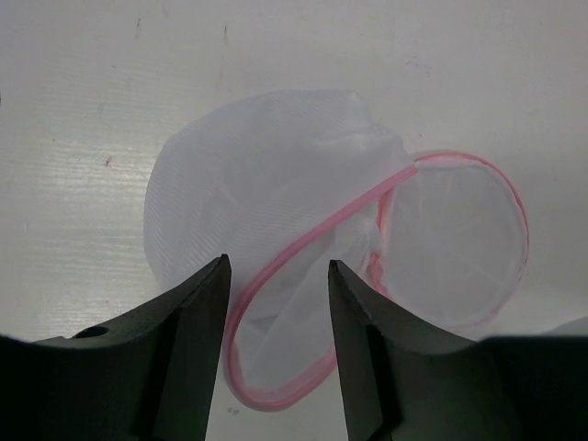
Query: Could you estimate how far the spot at 356,55 is from the camera? Roughly is fine. Answer in a sentence.
Result: The depth of the spot at 356,55 is 12 in.
Query: Which is nearer to the camera, would you say: the spot at 488,153 or the spot at 78,261? Answer in a sentence.
Result: Between the spot at 488,153 and the spot at 78,261, the one closer to the camera is the spot at 78,261.
Query: Does the spot at 299,258 appear deeper in the image than the spot at 527,24? True or false?
Result: False.
Query: Guess how far the spot at 66,19 is from the lens. Roughly is fine. Answer in a sentence.
Result: Along the camera's viewing axis, the spot at 66,19 is 10 in out.
Query: At what distance from the camera does the spot at 209,30 appear? Roughly is fine. Answer in a sentence.
Result: The estimated depth of the spot at 209,30 from the camera is 11 in.
Query: how far between the spot at 209,30 and the spot at 78,261
Roughly is fine. Answer in a sentence.
Result: The spot at 78,261 lies at a distance from the spot at 209,30 of about 8 in.
Query: Distance between the spot at 356,55 and the spot at 527,24 please
Roughly is fine. Answer in a sentence.
Result: The spot at 356,55 and the spot at 527,24 are 8 in apart.
